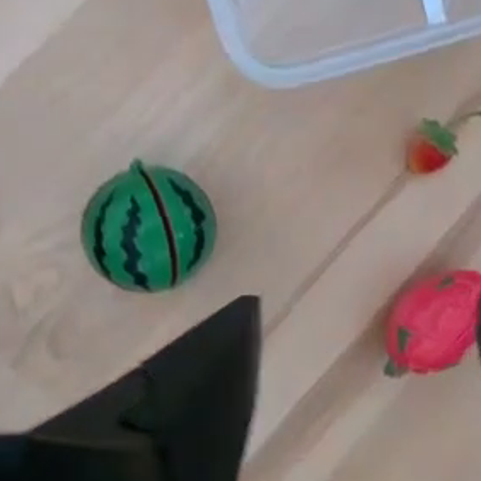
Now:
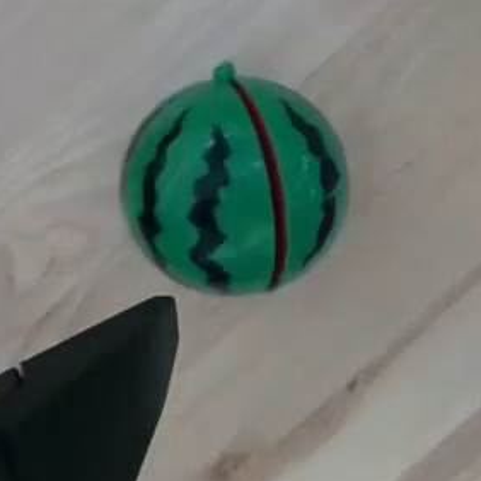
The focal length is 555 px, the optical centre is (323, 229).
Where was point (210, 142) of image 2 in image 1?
[129, 205]
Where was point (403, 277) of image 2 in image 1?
[268, 278]
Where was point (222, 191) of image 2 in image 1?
[138, 230]
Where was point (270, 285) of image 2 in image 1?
[172, 283]
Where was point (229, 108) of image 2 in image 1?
[138, 185]
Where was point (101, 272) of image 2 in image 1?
[71, 294]
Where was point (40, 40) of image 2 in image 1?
[24, 155]
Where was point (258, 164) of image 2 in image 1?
[156, 214]
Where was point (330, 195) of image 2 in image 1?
[199, 227]
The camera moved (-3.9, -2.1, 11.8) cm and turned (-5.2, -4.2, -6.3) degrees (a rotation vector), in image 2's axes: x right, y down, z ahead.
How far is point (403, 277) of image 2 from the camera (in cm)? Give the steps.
In image 1: (268, 278)
Lens distortion: small
Without the rotation = (268, 278) rotated by (5.2, 4.2, 6.3) degrees = (307, 223)
Disparity in x = 307 - 403 = -96 px
Pixels from centre = 307 - 323 = -16 px
Depth = (focal length * move right - pixels from centre * move ahead) / disparity = (555 * (-3.9) - (-16) * 11.8) / (-96) = (-2164.5 - (-188.8)) / (-96) = -1975.7 / (-96) = 20.6 cm
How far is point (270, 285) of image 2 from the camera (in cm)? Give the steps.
In image 1: (172, 283)
Lens distortion: small
Without the rotation = (172, 283) rotated by (5.2, 4.2, 6.3) degrees = (213, 218)
Disparity in y = 218 - 285 = -67 px
Pixels from centre = 218 - 229 = -11 px
Depth = (focal length * move down - pixels from centre * move ahead) / disparity = (555 * (-2.1) - (-11) * 11.8) / (-67) = (-1165.5 - (-129.8)) / (-67) = -1035.7 / (-67) = 15.5 cm
